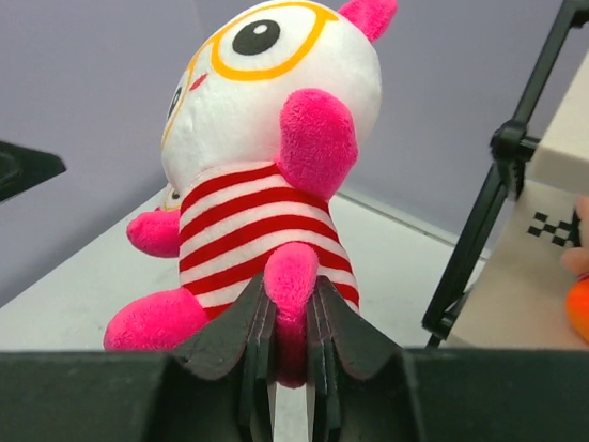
[request] please estimate depth for the point at (x=323, y=85)
[reply] Roughly 17 centimeters from the viewpoint.
[request] What distance separates the point at (x=558, y=254) from the camera?
[reply] Somewhere near 42 centimeters.
[request] So how far is the point at (x=558, y=254) from the point at (x=125, y=59)?
[reply] It's about 73 centimeters.
[request] Find the distance between the point at (x=392, y=40) and the point at (x=341, y=165).
[reply] Somewhere around 53 centimeters.
[request] Could you estimate how far the point at (x=392, y=40) is from the camera?
[reply] It's roughly 61 centimeters from the lens.
[request] Need to know if the point at (x=9, y=296) is further from the camera than the point at (x=530, y=301).
[reply] yes
